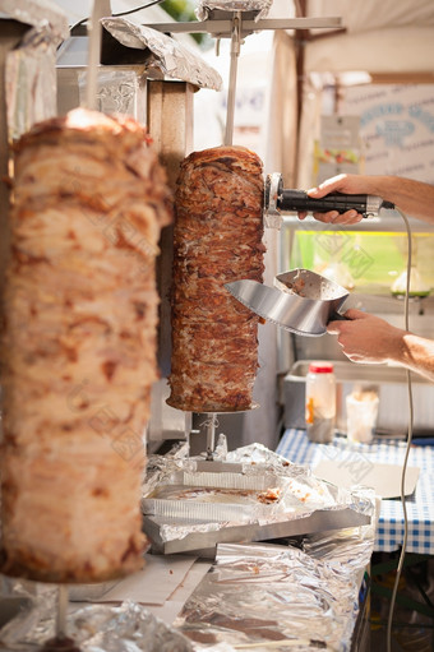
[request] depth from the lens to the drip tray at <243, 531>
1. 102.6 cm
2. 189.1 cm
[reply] 2
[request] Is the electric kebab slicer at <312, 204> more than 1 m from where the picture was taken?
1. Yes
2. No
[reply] 1
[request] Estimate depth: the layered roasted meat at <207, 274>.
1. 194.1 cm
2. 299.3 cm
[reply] 1
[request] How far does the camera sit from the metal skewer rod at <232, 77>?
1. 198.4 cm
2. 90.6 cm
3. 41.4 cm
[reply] 1
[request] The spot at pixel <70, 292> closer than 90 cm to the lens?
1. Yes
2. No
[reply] 2
